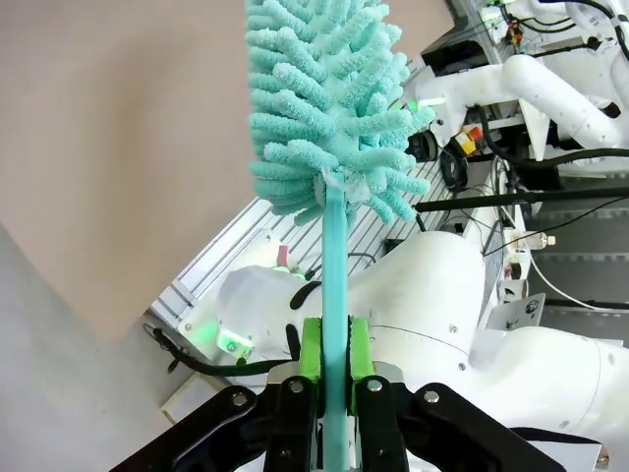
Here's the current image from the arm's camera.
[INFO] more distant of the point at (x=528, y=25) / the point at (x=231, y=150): the point at (x=528, y=25)
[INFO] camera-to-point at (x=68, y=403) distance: 1.015m
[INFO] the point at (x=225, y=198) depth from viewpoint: 0.439m
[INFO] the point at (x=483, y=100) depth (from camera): 0.863m
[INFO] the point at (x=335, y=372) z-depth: 0.123m
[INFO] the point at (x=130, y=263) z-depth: 0.358m
